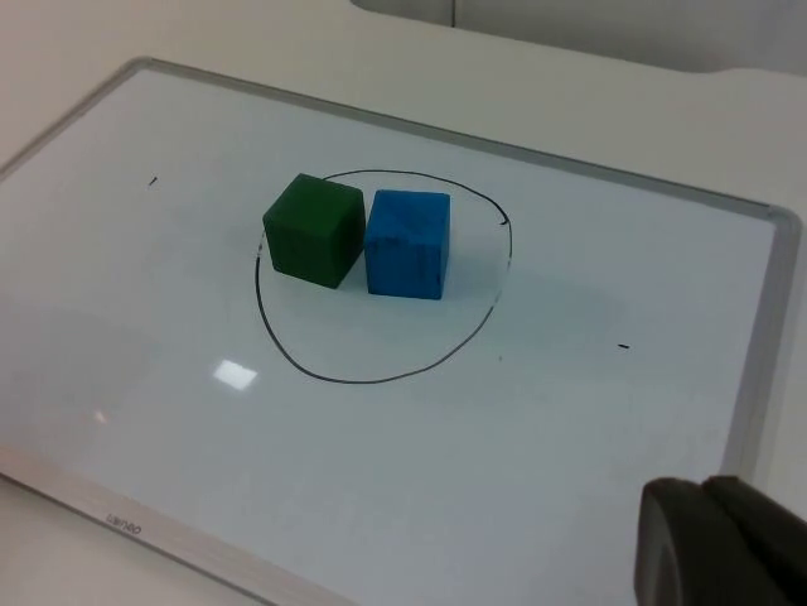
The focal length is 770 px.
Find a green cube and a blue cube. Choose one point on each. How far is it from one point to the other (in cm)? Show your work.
Green cube: at (315, 221), depth ≈ 48.9 cm
Blue cube: at (410, 221), depth ≈ 48.2 cm
Difference in the image plane ≈ 6.0 cm
Depth difference = 48.9 − 48.2 = 0.7 cm
Total distance = √(difference in the image plane² + depth difference²) = √(6.0² + 0.7²) = 6.0 cm
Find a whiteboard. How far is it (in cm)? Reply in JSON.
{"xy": [614, 299], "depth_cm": 50.4}
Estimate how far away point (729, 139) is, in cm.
61.9
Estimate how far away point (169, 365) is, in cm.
48.2
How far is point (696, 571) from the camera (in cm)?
9.0
